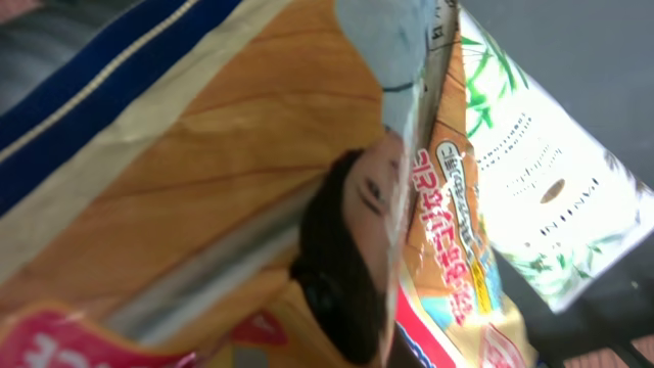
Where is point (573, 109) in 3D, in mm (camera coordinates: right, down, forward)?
(116, -35, 155)

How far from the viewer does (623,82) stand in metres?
0.152

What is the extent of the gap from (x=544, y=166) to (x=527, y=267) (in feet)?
0.169

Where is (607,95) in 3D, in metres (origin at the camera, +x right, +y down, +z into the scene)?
(0.130, -0.042, 0.153)

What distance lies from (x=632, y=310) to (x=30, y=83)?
31.5cm

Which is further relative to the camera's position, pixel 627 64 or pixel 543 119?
pixel 627 64

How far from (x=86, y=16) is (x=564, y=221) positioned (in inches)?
8.13

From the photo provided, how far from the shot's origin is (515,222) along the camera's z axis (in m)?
0.137

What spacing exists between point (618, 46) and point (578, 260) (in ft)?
0.325

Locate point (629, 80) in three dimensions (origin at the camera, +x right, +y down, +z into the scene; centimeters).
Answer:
(13.9, -4.8, 15.1)

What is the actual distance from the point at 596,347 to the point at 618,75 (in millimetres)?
141

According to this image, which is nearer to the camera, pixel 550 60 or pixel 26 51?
pixel 26 51

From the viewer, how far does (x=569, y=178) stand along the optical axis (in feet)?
0.430

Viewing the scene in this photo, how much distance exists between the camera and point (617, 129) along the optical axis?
0.520 ft

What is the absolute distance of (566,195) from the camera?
134 millimetres

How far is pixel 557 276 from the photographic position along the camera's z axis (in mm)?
160

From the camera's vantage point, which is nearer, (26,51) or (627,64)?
(26,51)

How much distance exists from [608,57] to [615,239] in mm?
86

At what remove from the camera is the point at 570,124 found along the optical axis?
0.407 feet

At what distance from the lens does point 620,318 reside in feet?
0.603

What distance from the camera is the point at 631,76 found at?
151 mm
